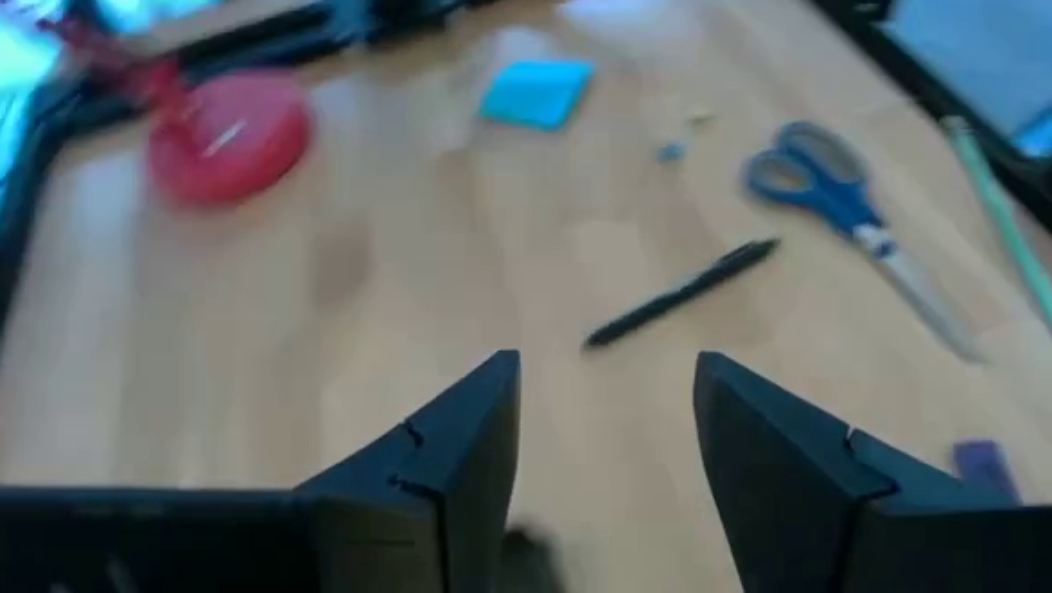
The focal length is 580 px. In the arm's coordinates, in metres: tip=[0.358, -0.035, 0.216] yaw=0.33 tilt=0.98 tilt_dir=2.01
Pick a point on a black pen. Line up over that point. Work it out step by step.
Black pen: at (753, 252)
Spot straight below the gripper: (652, 573)
Error right in the picture: about 0.084 m
Error up in the picture: about 0.185 m
Picture right, in the arm's axes = (cos(yaw), sin(yaw)) = (cos(0.33), sin(0.33)) = (0.946, 0.324)
Picture up, in the arm's axes = (-sin(yaw), cos(yaw)) = (-0.324, 0.946)
Move = error right * picture right + error up * picture up = 0.084 * (0.946, 0.324) + 0.185 * (-0.324, 0.946) = (0.020, 0.202) m
Goal = tip + move = (0.358, -0.035) + (0.020, 0.202) = (0.378, 0.167) m
Length of the move = sqrt(0.020^2 + 0.202^2) = 0.203 m
Already lined up (within 0.02 m)? 0.203 >= 0.02, so no
